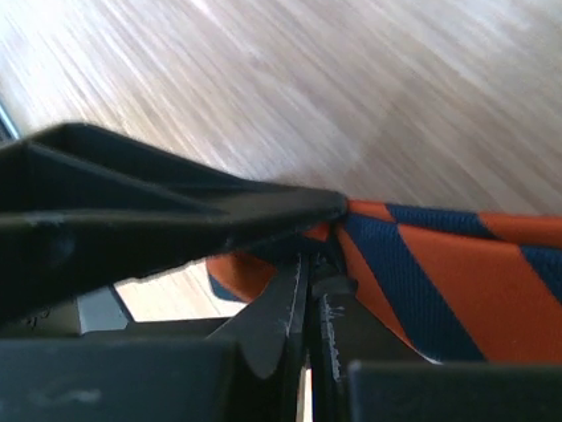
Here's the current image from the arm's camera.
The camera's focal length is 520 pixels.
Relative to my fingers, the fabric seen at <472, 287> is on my right.
